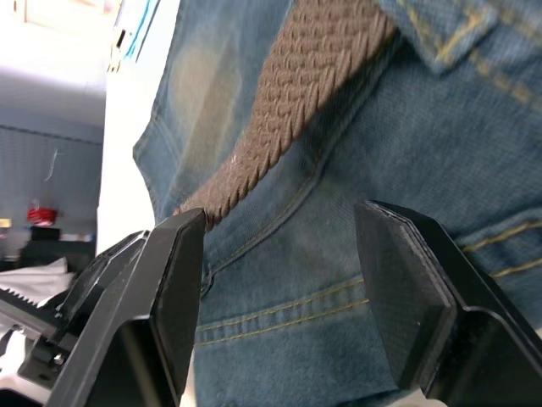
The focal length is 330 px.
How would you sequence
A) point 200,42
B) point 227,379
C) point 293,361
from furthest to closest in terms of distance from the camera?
point 200,42 > point 227,379 > point 293,361

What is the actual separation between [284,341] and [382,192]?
75 millimetres

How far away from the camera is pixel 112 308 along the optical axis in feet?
0.20

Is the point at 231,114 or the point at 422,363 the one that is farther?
the point at 231,114

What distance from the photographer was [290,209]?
0.453ft

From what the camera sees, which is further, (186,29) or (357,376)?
(186,29)

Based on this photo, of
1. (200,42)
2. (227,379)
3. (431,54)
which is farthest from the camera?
(200,42)

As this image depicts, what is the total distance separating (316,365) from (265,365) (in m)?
0.04

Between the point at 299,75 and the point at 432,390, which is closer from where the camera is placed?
the point at 432,390

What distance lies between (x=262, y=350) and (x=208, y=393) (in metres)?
0.06

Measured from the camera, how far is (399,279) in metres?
0.07

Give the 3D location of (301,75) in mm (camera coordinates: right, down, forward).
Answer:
(10, -40, 106)

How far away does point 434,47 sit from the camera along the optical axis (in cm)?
8.4

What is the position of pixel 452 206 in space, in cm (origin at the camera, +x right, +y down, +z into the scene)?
(4.7, 0.2, 8.5)

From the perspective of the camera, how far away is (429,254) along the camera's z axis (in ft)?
0.22

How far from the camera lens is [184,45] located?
326 mm

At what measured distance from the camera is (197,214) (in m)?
0.10

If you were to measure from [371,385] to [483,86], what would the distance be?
0.287 ft

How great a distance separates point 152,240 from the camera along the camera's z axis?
0.08 metres

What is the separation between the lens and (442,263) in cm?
6.4

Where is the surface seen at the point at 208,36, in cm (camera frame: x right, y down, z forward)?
(-5.1, -13.3, 27.2)

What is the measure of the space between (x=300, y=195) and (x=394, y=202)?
42mm

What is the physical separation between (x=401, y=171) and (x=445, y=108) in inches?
0.82
